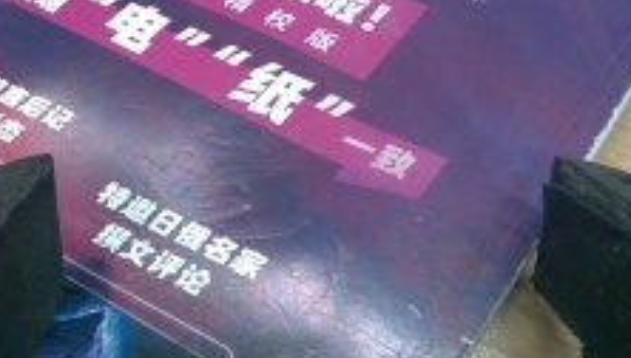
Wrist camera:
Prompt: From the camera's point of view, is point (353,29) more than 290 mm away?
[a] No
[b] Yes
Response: a

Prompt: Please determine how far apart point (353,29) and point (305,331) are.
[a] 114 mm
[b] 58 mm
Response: b

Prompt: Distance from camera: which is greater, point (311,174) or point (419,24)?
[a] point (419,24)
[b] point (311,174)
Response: a

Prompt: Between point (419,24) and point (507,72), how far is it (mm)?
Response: 23 mm

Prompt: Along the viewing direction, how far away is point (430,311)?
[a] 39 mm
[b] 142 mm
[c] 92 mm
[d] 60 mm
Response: c

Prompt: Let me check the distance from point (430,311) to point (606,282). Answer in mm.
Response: 23 mm

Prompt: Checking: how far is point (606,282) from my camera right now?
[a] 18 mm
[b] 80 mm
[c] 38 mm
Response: b

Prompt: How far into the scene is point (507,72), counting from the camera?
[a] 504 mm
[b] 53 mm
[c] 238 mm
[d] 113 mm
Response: d

